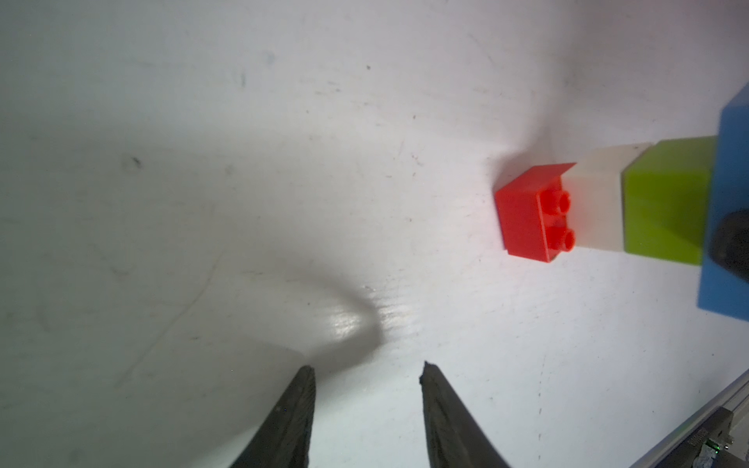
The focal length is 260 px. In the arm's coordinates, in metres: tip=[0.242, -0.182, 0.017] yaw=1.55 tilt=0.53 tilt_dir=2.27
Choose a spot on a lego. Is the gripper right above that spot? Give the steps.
Lego: at (534, 202)
Going straight down, the gripper lands at: (361, 363)
Gap right in the image ≈ 0.065 m
Gap up in the image ≈ 0.058 m
Image right, in the arm's axes = (cos(yaw), sin(yaw)) = (cos(1.55), sin(1.55)) = (0.021, 1.000)
Image up, in the arm's axes = (-sin(yaw), cos(yaw)) = (-1.000, 0.021)
Move = gap right × image right + gap up × image up = 0.065 × (0.021, 1.000) + 0.058 × (-1.000, 0.021) = (-0.057, 0.066) m
Goal = tip + move = (0.242, -0.182) + (-0.057, 0.066) = (0.185, -0.116) m
Distance to move = √((-0.057)² + 0.066²) = 0.087 m
Lined up (within 0.02 m)? 0.087 ≥ 0.02, so no
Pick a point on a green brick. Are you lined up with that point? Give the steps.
Green brick: at (667, 179)
Going straight down, the gripper lands at: (361, 363)
Gap right in the image ≈ 0.083 m
Gap up in the image ≈ 0.066 m
Image right, in the arm's axes = (cos(yaw), sin(yaw)) = (cos(1.55), sin(1.55)) = (0.021, 1.000)
Image up, in the arm's axes = (-sin(yaw), cos(yaw)) = (-1.000, 0.021)
Move = gap right × image right + gap up × image up = 0.083 × (0.021, 1.000) + 0.066 × (-1.000, 0.021) = (-0.064, 0.084) m
Goal = tip + move = (0.242, -0.182) + (-0.064, 0.084) = (0.178, -0.098) m
Distance to move = √((-0.064)² + 0.084²) = 0.106 m
Lined up (within 0.02 m)? 0.106 ≥ 0.02, so no
